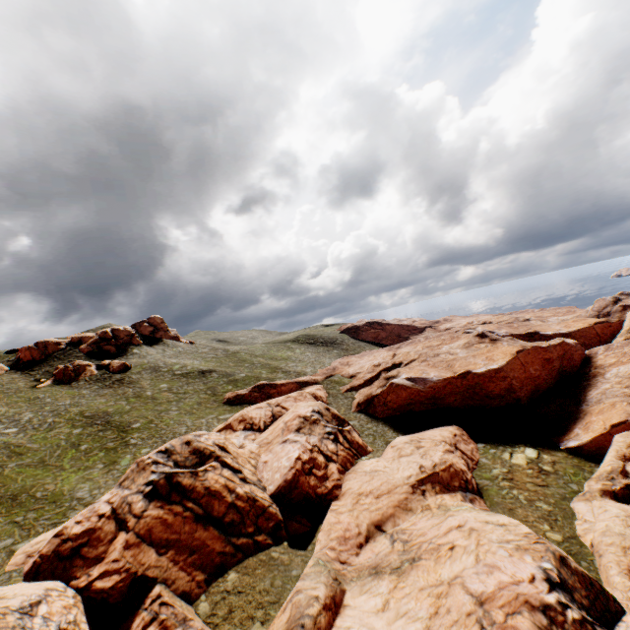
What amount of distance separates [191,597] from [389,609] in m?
13.0

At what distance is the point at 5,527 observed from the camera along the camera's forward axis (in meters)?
26.5

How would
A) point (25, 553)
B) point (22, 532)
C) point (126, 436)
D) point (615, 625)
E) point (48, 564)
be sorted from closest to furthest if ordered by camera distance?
point (615, 625) → point (48, 564) → point (25, 553) → point (22, 532) → point (126, 436)

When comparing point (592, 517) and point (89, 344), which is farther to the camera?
point (89, 344)

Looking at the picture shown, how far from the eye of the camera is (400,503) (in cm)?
2762

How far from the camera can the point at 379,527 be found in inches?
1017

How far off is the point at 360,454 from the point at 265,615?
18.7 metres

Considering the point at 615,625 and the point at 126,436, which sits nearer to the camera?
the point at 615,625

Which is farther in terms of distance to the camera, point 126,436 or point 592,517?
point 126,436

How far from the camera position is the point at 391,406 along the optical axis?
47688 mm

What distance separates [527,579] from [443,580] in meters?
4.55

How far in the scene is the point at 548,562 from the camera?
16.9 metres

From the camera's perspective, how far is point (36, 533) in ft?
85.9

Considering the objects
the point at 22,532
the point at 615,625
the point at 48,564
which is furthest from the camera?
the point at 22,532

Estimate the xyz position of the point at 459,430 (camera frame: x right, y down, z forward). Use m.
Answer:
(18.47, 14.81, 40.34)

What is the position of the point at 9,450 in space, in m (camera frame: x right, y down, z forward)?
(-35.57, 15.75, 36.66)

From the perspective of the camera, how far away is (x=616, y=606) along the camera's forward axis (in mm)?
17062

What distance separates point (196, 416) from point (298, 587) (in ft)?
105

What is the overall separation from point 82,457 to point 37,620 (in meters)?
24.7

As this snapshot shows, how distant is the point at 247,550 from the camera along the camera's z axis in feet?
80.6

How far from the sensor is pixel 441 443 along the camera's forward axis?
115ft

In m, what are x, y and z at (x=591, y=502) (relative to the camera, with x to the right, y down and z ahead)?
(24.71, 16.78, 28.19)

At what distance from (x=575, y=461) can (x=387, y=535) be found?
2631 centimetres
